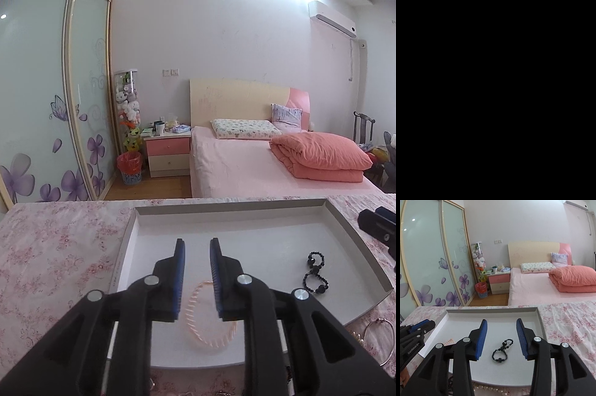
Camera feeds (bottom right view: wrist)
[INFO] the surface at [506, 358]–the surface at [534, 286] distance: 108 cm
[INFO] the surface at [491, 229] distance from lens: 170 cm
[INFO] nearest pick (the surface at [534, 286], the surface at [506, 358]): the surface at [506, 358]
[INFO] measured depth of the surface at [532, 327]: 23 cm
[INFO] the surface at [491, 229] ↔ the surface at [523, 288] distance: 157 cm
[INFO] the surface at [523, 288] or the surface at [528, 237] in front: the surface at [523, 288]
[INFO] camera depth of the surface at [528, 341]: 8 cm
